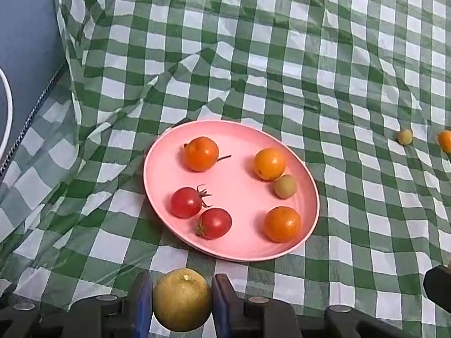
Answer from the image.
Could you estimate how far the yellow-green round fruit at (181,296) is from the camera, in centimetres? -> About 12.4 centimetres from the camera.
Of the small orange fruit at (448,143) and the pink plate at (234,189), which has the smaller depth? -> That would be the pink plate.
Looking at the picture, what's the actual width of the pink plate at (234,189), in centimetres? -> 20.0 centimetres, roughly.
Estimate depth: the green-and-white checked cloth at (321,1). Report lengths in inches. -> Approximately 23.3 inches.
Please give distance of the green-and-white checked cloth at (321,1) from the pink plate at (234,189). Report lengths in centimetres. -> About 42.3 centimetres.
